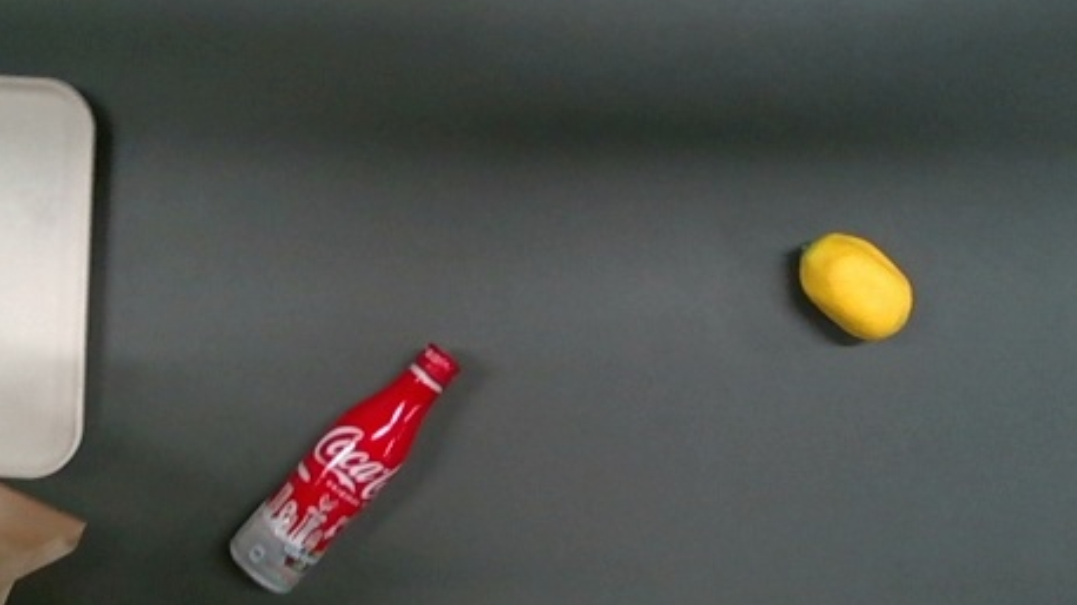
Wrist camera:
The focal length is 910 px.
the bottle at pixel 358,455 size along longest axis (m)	0.190
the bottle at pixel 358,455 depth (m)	0.578
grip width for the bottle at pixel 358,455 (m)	0.050
